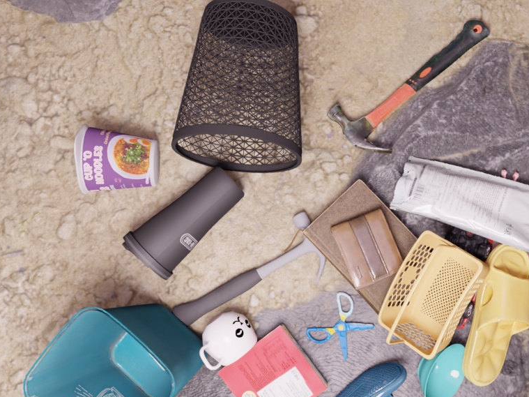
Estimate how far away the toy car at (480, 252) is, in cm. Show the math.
Edges: (448, 225), (463, 329)
Actual span parallel to the image plane ~ 18.8 cm
Apparent span = sqrt((463 - 448)**2 + (329 - 225)**2) = 105 px
Focal length ~ 640 px
Distance from the camera = focal length * actual span / apparent span = 640 * 18.8 / 105 = 114.6 cm
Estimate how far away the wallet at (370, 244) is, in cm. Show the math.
Edges: (355, 217), (380, 280)
Actual span parallel to the image plane ~ 11.8 cm
Apparent span = sqrt((380 - 355)**2 + (280 - 217)**2) = 68 px
Distance from the camera = focal length * actual span / apparent span = 640 * 11.8 / 68 = 111.1 cm
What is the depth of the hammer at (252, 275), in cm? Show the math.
Edges: (179, 319), (310, 220)
Actual span parallel to the image plane ~ 30.1 cm
Apparent span = sqrt((310 - 179)**2 + (319 - 220)**2) = 164 px
Distance from the camera = focal length * actual span / apparent span = 640 * 30.1 / 164 = 117.5 cm
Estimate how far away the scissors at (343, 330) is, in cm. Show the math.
Edges: (350, 294), (311, 341)
Actual span parallel to the image plane ~ 11.1 cm
Apparent span = sqrt((350 - 311)**2 + (341 - 294)**2) = 61 px
Distance from the camera = focal length * actual span / apparent span = 640 * 11.1 / 61 = 116.5 cm
